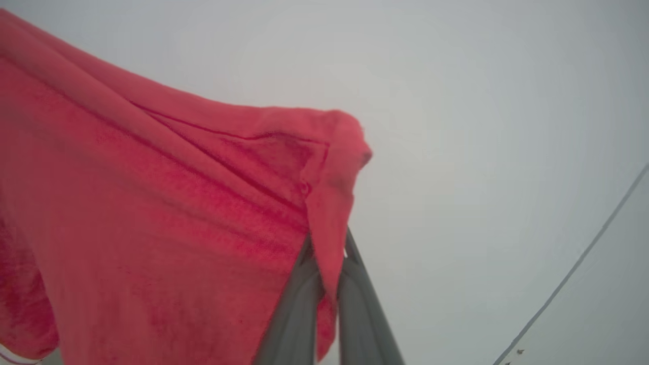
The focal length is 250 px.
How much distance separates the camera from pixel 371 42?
323 mm
